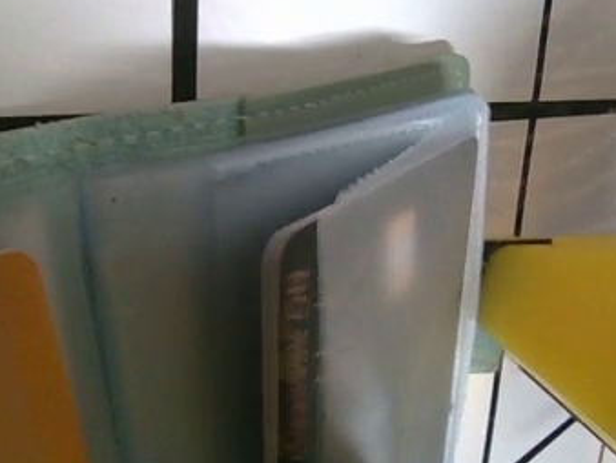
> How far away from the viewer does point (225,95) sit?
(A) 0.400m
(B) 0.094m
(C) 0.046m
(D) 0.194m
B
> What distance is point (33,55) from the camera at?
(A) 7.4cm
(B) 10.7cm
A
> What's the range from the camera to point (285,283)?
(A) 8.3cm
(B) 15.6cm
A
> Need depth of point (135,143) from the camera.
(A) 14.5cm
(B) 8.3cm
B
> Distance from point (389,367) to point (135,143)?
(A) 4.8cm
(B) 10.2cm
A
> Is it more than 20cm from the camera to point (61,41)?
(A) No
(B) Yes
A
